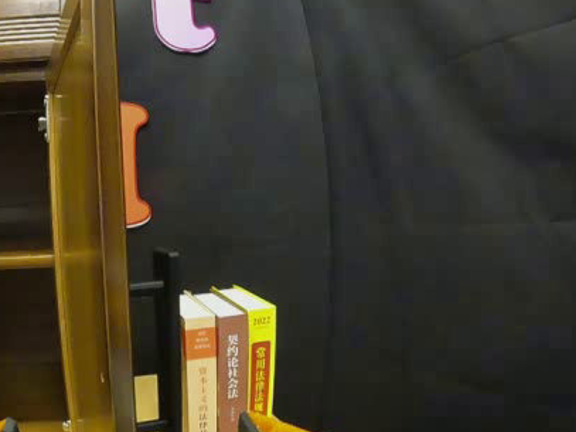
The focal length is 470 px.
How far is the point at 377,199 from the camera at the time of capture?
1.084 metres

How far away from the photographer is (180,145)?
1027 millimetres

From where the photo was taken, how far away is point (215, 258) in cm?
106.4

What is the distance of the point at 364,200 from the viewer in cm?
111.8

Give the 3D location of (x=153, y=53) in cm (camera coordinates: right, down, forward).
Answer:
(-30.2, -45.2, 99.9)

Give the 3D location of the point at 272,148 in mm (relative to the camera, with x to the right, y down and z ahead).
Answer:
(-34, -190, 1123)

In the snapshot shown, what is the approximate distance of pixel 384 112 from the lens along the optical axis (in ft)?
3.453

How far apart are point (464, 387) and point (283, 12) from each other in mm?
1141

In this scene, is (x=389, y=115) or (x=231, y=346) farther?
(x=389, y=115)

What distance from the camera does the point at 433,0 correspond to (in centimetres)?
89.2

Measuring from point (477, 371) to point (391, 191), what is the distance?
496mm

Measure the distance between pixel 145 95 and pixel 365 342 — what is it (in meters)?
0.868

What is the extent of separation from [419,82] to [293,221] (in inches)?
19.33

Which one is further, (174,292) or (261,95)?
(261,95)

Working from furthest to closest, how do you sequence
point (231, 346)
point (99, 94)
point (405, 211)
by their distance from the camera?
point (405, 211), point (231, 346), point (99, 94)

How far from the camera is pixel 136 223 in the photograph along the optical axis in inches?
38.24

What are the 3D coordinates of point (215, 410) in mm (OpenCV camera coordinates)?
(-82, 308, 581)

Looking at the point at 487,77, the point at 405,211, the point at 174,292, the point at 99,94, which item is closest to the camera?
the point at 99,94

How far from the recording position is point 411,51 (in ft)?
3.182

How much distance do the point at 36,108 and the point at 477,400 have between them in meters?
1.066

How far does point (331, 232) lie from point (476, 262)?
16.88 inches

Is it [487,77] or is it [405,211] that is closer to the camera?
[487,77]

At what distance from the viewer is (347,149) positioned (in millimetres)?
1146
